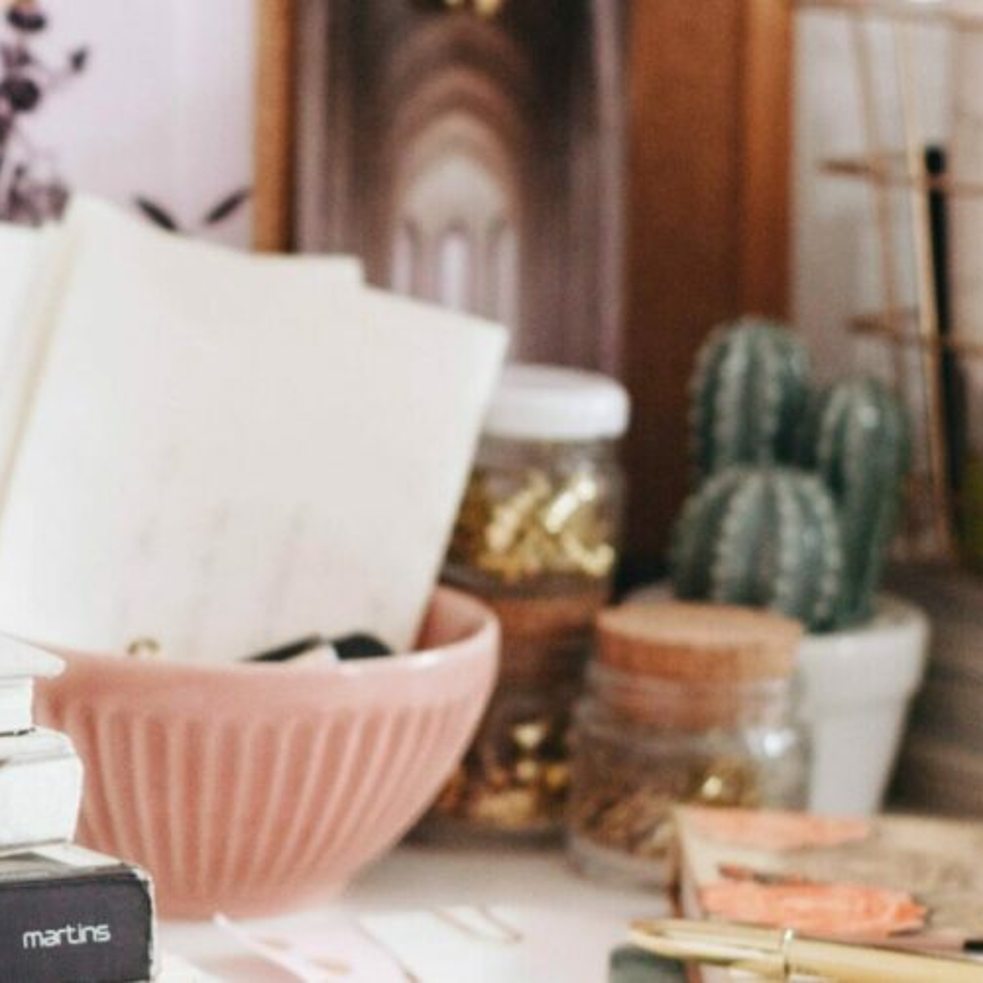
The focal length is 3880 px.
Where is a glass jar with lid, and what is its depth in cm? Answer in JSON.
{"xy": [535, 590], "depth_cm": 104.9}
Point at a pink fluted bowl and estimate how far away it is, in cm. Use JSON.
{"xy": [270, 759], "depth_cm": 94.7}
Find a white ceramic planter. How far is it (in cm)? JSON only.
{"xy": [854, 702], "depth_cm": 105.2}
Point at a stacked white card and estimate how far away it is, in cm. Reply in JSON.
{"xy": [187, 435], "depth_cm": 101.1}
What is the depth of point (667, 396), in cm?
115.0
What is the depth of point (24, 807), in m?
0.815
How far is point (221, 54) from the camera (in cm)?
106.0
